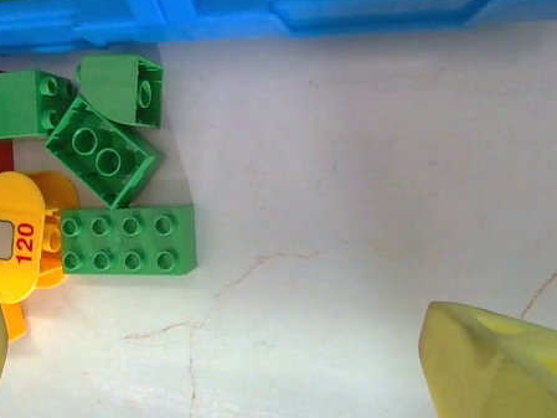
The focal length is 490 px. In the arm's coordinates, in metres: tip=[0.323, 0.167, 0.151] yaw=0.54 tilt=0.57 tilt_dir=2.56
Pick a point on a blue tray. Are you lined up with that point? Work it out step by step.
Blue tray: pixel (359, 9)
Spot straight below the gripper: (291, 236)
Error right in the picture ≈ 0.030 m
Error up in the picture ≈ 0.088 m
Picture right, in the arm's axes = (cos(yaw), sin(yaw)) = (cos(0.54), sin(0.54)) = (0.858, 0.514)
Picture up, in the arm's axes = (-sin(yaw), cos(yaw)) = (-0.514, 0.858)
Move = error right × picture right + error up × picture up = 0.030 × (0.858, 0.514) + 0.088 × (-0.514, 0.858) = (-0.019, 0.091) m
Goal = tip + move = (0.323, 0.167) + (-0.019, 0.091) = (0.304, 0.258) m
Length of the move = √((-0.019)² + 0.091²) = 0.093 m
Lined up (within 0.02 m)? 0.093 ≥ 0.02, so no
